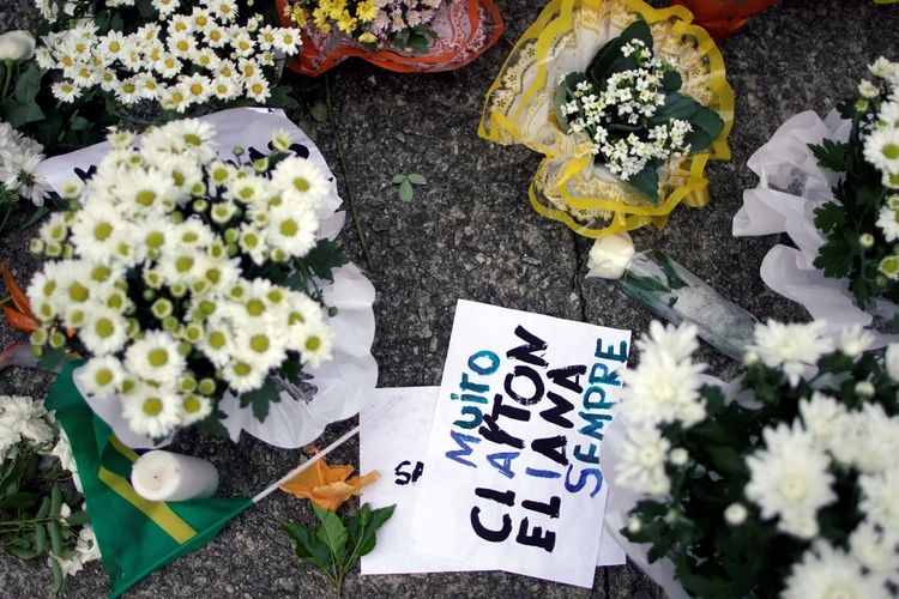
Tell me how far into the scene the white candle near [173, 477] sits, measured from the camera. 99.6 cm
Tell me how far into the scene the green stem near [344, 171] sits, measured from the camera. 120.0 cm
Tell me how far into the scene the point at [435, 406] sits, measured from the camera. 114.6 cm
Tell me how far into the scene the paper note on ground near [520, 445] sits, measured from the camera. 113.2 cm
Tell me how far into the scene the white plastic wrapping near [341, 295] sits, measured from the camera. 101.3 cm
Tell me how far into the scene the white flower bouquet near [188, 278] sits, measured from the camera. 82.3 cm
